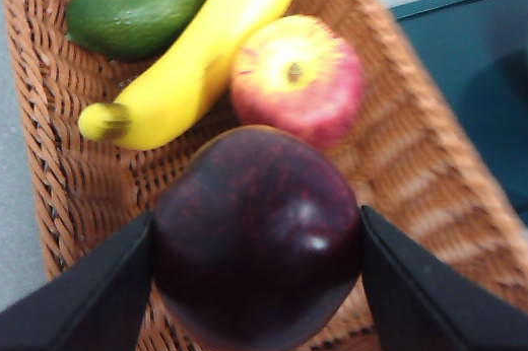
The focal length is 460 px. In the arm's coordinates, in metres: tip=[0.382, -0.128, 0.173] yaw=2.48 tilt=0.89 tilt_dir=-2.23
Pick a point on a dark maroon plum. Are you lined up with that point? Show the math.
Dark maroon plum: at (256, 227)
Where the gripper would land, going straight down: (262, 221)
Offset right in the picture ≈ -0.001 m
Offset up in the picture ≈ -0.010 m
Picture right, in the arm's axes = (cos(yaw), sin(yaw)) = (cos(2.48), sin(2.48)) = (-0.789, 0.614)
Picture up, in the arm's axes = (-sin(yaw), cos(yaw)) = (-0.614, -0.789)
Move = offset right × picture right + offset up × picture up = -0.001 × (-0.789, 0.614) + (-0.010) × (-0.614, -0.789) = (0.007, 0.007) m
Target = tip + move = (0.382, -0.128) + (0.007, 0.007) = (0.389, -0.121) m
Distance to move = √(0.007² + 0.007²) = 0.010 m
Lined up (within 0.02 m)? 0.010 < 0.02, so yes
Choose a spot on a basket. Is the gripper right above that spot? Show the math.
Basket: at (407, 160)
Where the gripper would land, going straight down: (262, 221)
Offset right in the picture ≈ 0.075 m
Offset up in the picture ≈ 0.061 m
Picture right, in the arm's axes = (cos(yaw), sin(yaw)) = (cos(2.48), sin(2.48)) = (-0.789, 0.614)
Picture up, in the arm's axes = (-sin(yaw), cos(yaw)) = (-0.614, -0.789)
Move = offset right × picture right + offset up × picture up = 0.075 × (-0.789, 0.614) + 0.061 × (-0.614, -0.789) = (-0.097, -0.002) m
Target = tip + move = (0.382, -0.128) + (-0.097, -0.002) = (0.285, -0.130) m
Distance to move = √((-0.097)² + (-0.002)²) = 0.097 m
Lined up (within 0.02 m)? 0.097 ≥ 0.02, so no
